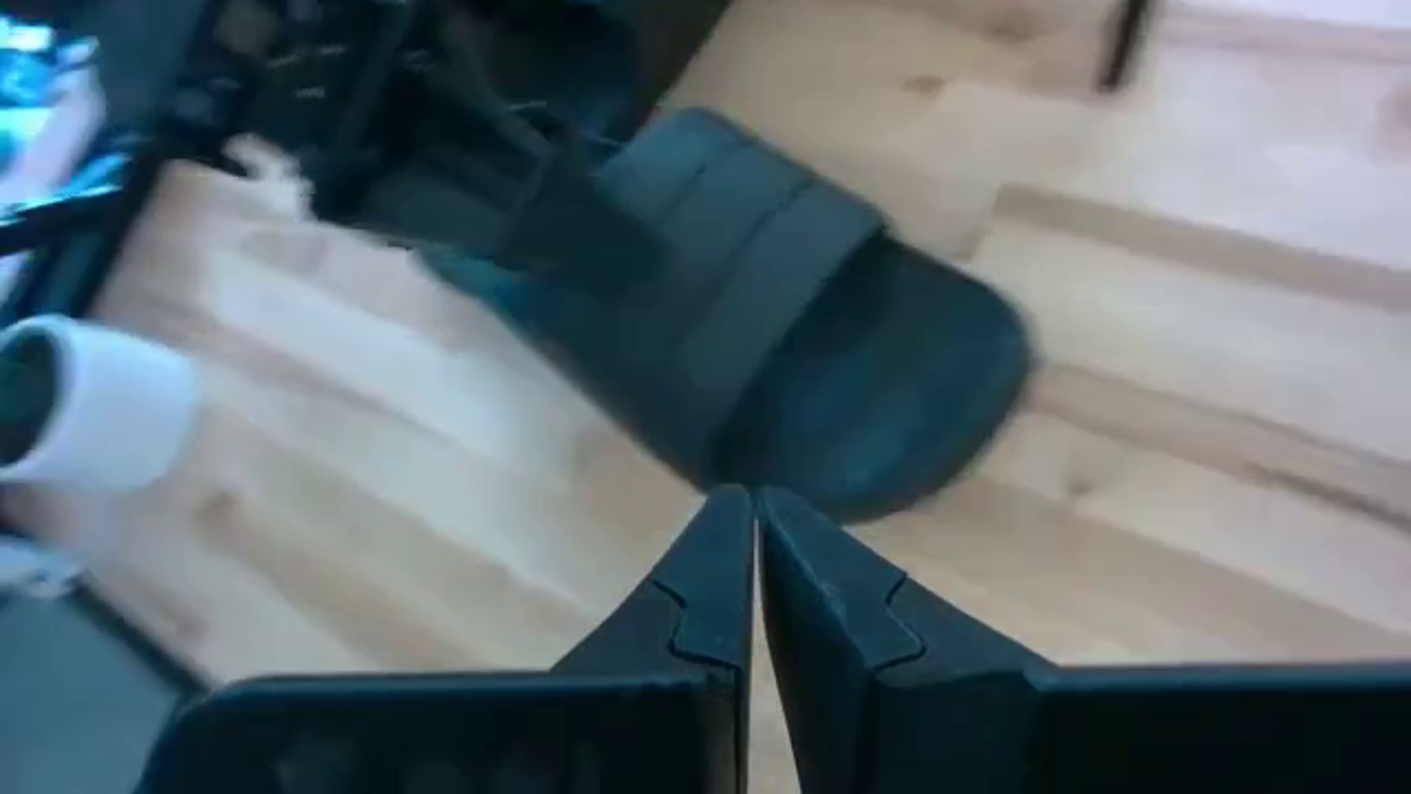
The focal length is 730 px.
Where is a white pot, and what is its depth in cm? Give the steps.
Position in the image: (115, 431)
Endpoints: (98, 327), (98, 488)
Apparent size = 488 − 327 = 161 px
Real size ≈ 9.7 cm
Depth = focal length × real size / apparent size = 730 × 9.7 / 161 = 44.0 cm
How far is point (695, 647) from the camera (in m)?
0.061
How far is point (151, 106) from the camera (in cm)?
14.6
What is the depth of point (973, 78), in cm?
34.6
